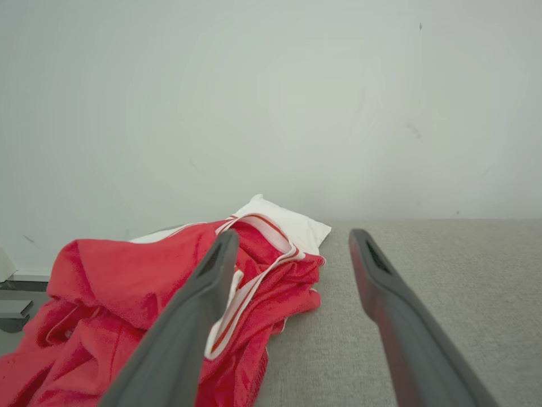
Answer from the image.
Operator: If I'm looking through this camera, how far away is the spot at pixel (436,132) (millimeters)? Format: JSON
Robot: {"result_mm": 474}
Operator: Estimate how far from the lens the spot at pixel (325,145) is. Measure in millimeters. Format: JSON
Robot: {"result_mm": 515}
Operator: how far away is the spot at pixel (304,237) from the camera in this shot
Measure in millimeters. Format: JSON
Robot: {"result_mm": 299}
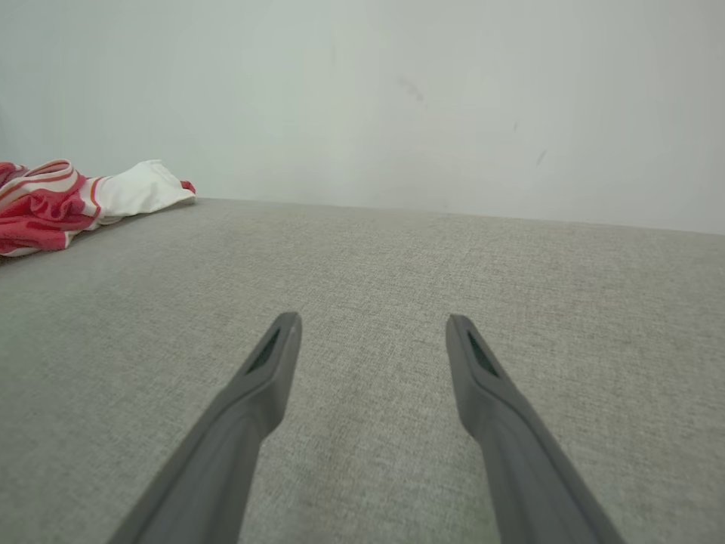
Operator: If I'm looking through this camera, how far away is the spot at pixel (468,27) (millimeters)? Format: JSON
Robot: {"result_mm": 393}
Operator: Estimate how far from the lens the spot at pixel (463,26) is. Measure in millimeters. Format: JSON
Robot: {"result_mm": 394}
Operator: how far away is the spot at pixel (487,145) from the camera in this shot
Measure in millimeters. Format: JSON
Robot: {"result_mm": 448}
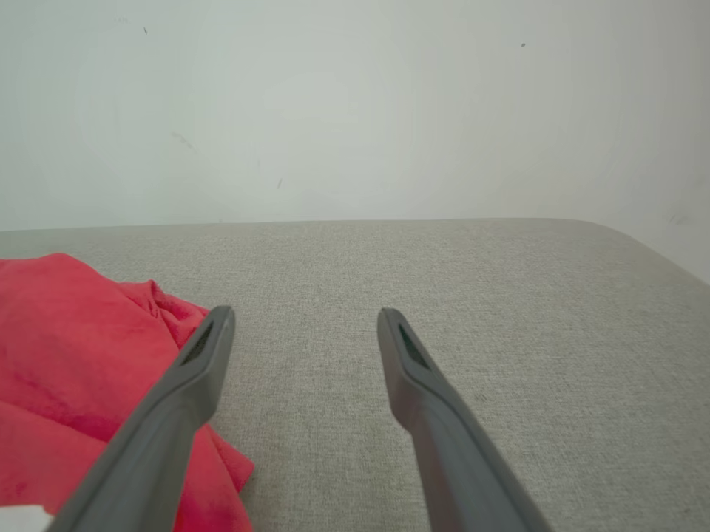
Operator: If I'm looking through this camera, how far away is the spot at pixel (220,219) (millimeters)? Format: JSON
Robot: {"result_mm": 652}
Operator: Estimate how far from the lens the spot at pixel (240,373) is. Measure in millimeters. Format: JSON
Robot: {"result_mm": 213}
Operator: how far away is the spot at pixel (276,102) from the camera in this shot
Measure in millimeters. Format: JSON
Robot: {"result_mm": 564}
